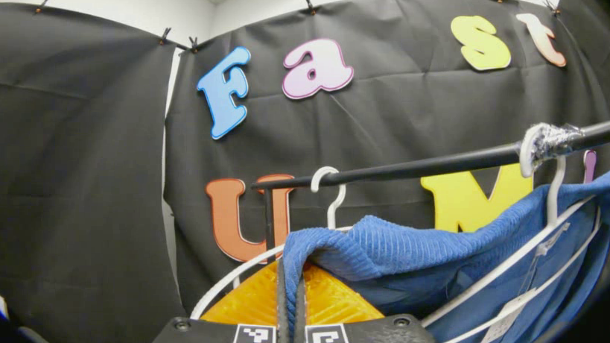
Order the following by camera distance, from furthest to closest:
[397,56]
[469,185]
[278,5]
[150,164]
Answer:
[278,5]
[150,164]
[397,56]
[469,185]

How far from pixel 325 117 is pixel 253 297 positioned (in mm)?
558

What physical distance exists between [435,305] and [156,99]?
3.071 ft

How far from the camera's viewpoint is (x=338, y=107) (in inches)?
23.49

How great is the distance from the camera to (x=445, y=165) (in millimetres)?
167

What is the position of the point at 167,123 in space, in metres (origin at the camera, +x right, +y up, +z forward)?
(-0.492, 0.188, 0.734)

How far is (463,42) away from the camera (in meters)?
0.47

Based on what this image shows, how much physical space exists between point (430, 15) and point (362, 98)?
1.359 ft

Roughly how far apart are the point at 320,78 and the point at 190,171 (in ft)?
1.70

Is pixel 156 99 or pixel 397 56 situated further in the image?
pixel 156 99

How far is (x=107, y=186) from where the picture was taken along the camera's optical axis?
52.3 centimetres

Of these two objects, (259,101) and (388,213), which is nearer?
(388,213)

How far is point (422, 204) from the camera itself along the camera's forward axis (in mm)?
508

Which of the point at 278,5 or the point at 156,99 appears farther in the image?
the point at 278,5

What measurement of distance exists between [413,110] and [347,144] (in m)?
0.20

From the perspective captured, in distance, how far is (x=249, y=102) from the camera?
67.1 cm

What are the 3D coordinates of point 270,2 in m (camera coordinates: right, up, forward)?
(-0.201, 1.199, 1.132)

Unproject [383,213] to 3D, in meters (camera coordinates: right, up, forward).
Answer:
(0.188, -0.115, 0.538)

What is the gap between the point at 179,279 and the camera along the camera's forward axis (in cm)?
68.4

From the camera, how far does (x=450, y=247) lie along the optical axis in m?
0.14

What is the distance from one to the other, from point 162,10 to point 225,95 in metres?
1.14

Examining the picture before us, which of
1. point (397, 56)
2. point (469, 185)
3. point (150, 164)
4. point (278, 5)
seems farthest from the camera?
point (278, 5)

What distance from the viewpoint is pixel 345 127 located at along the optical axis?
586 mm
